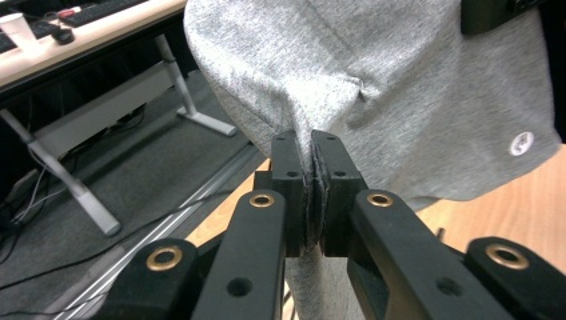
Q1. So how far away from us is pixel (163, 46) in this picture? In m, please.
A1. 1.5 m

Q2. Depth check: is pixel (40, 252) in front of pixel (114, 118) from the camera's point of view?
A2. yes

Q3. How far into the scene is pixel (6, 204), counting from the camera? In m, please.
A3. 1.5 m

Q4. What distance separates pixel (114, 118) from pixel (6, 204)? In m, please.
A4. 0.7 m

